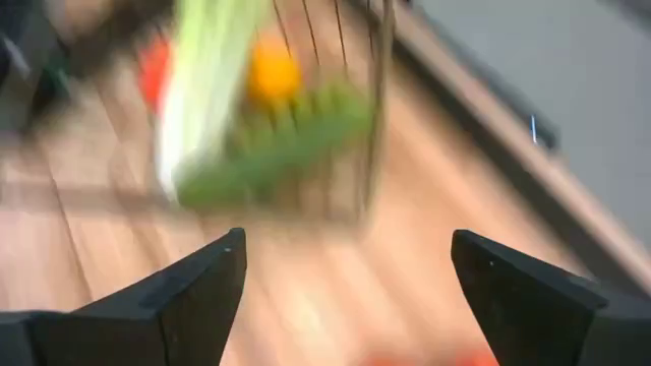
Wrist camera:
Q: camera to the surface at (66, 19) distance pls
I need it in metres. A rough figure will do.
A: 0.43 metres
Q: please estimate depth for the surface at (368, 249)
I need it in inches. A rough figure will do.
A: 11 inches
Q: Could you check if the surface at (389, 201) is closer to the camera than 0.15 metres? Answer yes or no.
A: No
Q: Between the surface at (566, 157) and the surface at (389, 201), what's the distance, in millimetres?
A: 144 millimetres
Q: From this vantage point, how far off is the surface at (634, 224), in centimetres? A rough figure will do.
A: 23 centimetres
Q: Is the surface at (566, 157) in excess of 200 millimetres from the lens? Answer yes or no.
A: Yes
